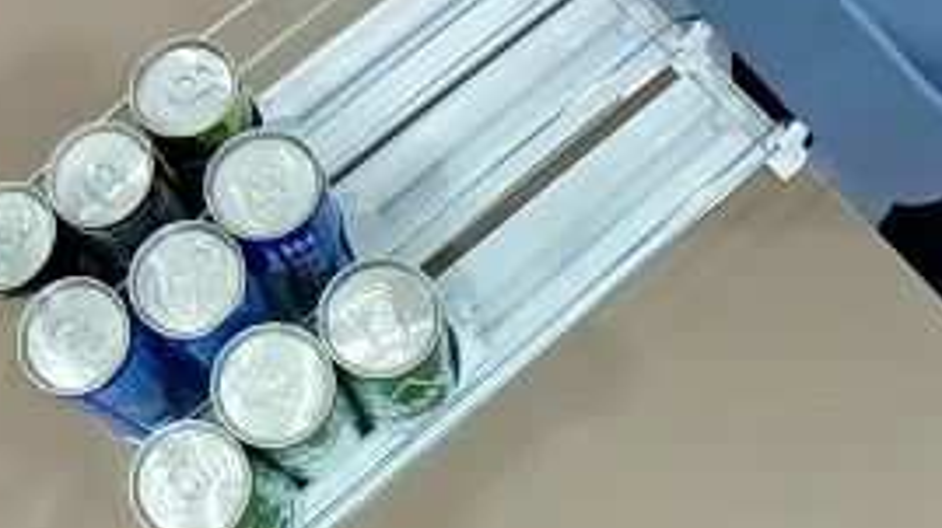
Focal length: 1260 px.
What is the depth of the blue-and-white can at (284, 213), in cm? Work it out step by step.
Physical size ≈ 4.5 cm
Edges: (243, 247), (325, 181)
Apparent size = √((325 − 243)² + (247 − 181)²) = 105 px
Depth = focal length × physical size ÷ apparent size = 1260 × 4.5 ÷ 105 = 54.0 cm
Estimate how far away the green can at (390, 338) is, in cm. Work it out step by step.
Physical size ≈ 4.6 cm
Edges: (338, 365), (438, 315)
Apparent size = √((438 − 338)² + (365 − 315)²) = 112 px
Depth = focal length × physical size ÷ apparent size = 1260 × 4.6 ÷ 112 = 51.8 cm
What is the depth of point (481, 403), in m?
0.646
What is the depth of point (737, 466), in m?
0.642
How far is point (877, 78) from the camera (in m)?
0.379
